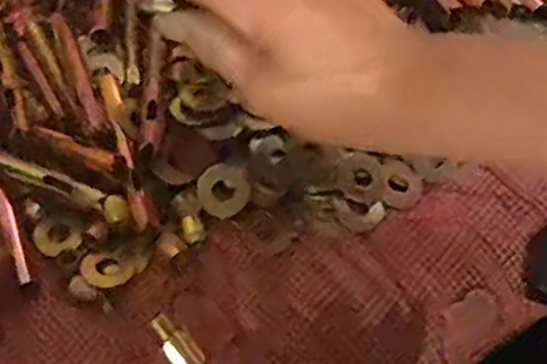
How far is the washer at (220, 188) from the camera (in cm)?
33.9
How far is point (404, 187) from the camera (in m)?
0.343
